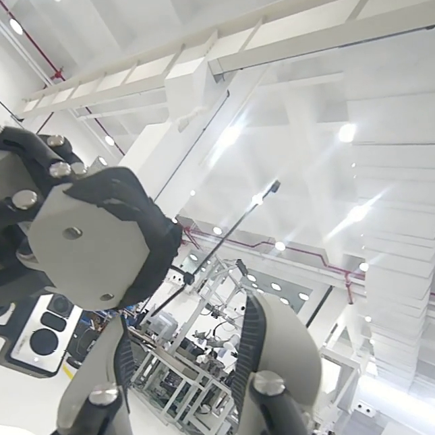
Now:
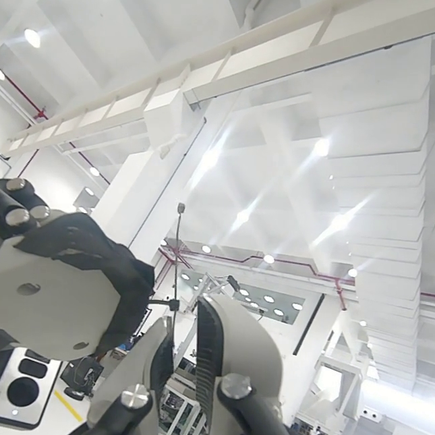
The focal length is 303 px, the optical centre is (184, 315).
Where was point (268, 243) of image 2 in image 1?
[281, 229]
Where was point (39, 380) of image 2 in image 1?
[58, 333]
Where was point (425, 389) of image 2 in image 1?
[422, 389]
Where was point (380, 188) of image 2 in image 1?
[403, 180]
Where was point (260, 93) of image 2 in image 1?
[289, 68]
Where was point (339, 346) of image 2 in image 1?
[341, 340]
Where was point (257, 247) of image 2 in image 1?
[269, 233]
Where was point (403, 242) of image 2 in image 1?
[420, 239]
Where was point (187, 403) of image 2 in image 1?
[186, 382]
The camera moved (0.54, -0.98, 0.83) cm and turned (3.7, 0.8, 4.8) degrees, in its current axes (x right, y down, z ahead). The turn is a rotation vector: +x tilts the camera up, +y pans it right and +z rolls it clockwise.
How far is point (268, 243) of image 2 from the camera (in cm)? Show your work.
In image 1: (281, 229)
Lens distortion: small
Without the rotation = (281, 229) rotated by (-3.7, -0.8, -4.8) degrees = (268, 243)
Parallax in x = 268 - 268 = 0 px, too small to triangulate
Depth by eye: about 619.8 cm
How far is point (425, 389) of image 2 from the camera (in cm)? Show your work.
In image 1: (422, 389)
Lens distortion: small
Without the rotation = (422, 389) rotated by (-3.7, -0.8, -4.8) degrees = (425, 389)
Parallax in x = 425 - 425 = 0 px, too small to triangulate
Depth by eye: about 619.3 cm
